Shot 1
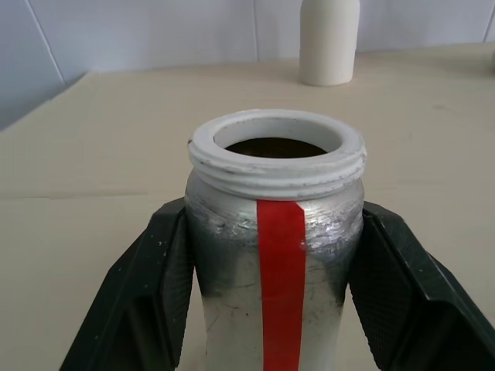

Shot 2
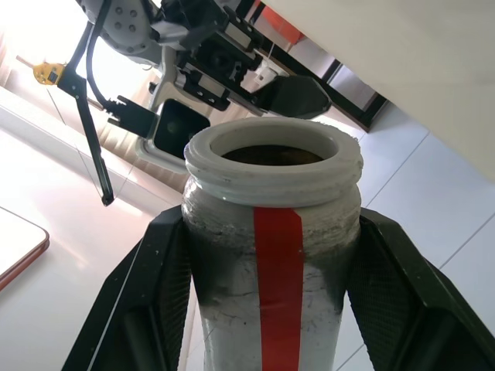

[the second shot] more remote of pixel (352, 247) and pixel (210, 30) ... pixel (210, 30)
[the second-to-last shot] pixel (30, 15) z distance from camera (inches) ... 23
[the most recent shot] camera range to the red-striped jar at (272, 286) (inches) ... 3
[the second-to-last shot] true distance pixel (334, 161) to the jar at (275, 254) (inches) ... 1
